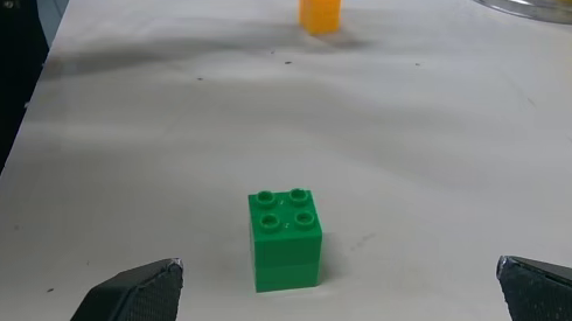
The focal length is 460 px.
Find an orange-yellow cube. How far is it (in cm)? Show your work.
Location: (319, 5)
Edges: (299, 6), (340, 6)
Size in the image = 340 - 299 = 41 px
Real size: about 3.7 cm
Distance from the camera = focal length * real size / size in the image = 460 * 3.7 / 41 = 41.5 cm
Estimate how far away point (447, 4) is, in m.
0.513
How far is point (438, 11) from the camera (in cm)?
49.6
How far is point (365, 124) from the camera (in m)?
0.320
